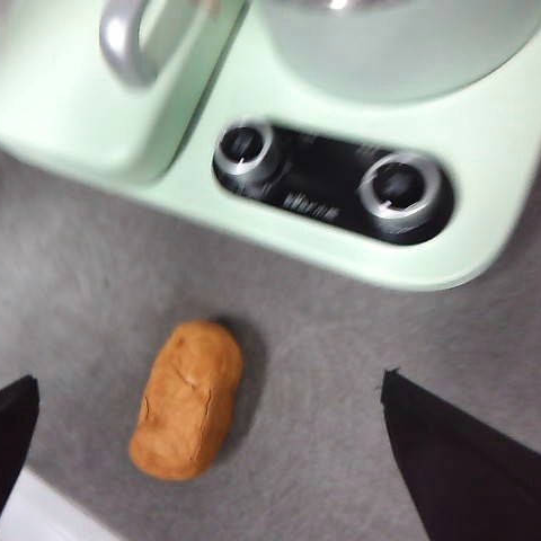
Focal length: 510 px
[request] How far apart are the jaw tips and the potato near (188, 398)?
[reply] Roughly 6.5 inches
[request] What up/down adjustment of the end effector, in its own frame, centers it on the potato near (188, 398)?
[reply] Down: 3.9 inches
